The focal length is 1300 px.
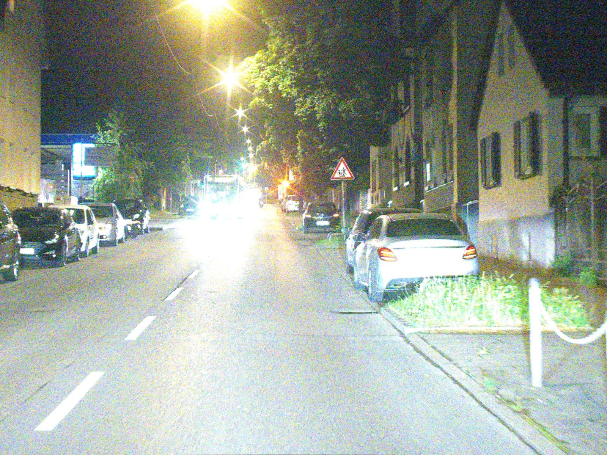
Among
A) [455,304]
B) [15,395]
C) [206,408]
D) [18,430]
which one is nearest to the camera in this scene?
[18,430]

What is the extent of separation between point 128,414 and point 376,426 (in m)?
1.92

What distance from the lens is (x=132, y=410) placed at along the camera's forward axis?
9.91 metres

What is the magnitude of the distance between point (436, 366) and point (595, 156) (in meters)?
15.0

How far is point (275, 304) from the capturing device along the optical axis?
2057cm

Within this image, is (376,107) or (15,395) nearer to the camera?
(15,395)

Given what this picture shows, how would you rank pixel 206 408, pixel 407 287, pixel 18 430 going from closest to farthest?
pixel 18 430 < pixel 206 408 < pixel 407 287

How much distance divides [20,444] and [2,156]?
35581mm

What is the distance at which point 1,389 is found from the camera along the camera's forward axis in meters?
11.0

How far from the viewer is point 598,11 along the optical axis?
3004cm

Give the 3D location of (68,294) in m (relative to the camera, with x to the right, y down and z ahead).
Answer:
(-4.11, 1.16, 22.66)

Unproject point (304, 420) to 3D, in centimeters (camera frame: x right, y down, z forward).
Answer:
(1, 142, 964)

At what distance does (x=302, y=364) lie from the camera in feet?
42.5

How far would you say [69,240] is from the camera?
31872mm

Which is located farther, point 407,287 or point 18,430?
point 407,287

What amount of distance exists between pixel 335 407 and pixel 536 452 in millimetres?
2233

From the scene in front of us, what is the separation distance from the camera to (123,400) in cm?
1043

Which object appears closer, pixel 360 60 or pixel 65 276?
pixel 65 276

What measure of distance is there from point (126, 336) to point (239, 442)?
23.0 ft

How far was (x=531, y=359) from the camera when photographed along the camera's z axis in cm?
1319

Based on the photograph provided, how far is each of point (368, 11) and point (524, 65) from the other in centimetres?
1090

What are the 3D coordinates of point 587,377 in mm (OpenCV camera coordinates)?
(2541, 1334, 11661)

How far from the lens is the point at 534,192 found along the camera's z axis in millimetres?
29585
